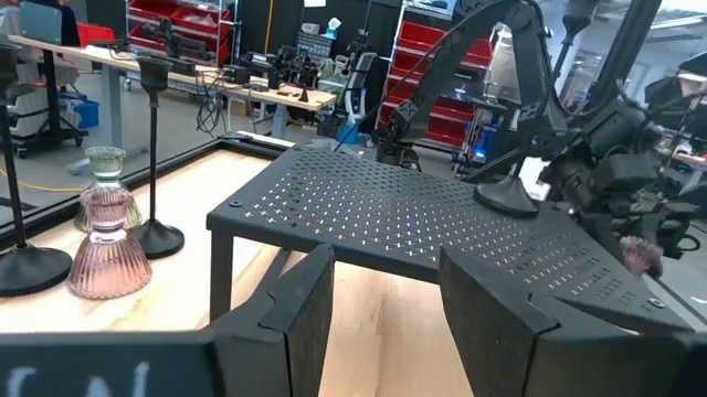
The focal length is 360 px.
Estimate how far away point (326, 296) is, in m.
0.089
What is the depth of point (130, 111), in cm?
361.6
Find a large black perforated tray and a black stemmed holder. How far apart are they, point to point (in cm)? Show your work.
Large black perforated tray: pixel (381, 210), depth ~ 30.2 cm
Black stemmed holder: pixel (35, 268), depth ~ 32.8 cm
Gap in the image plane ~ 32.3 cm
Depth gap = 32.8 - 30.2 = 2.6 cm
Total distance = sqrt(gap in the image plane**2 + depth gap**2) = sqrt(32.3**2 + 2.6**2) = 32.4 cm
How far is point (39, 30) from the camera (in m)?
2.027
